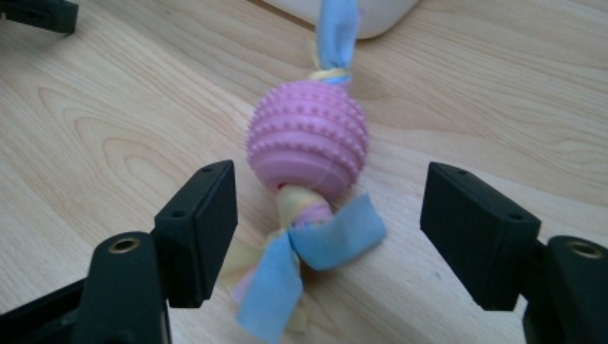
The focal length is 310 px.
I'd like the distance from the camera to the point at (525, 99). Estimated at 18.9 cm.
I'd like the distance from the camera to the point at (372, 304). Estimated at 14.1 cm.
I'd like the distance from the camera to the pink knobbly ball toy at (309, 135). Estimated at 12.3 cm.
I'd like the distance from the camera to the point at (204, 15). Estimated at 24.3 cm.
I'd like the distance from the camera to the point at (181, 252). Estimated at 6.9 cm.
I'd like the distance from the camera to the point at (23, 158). Estimated at 19.0 cm.
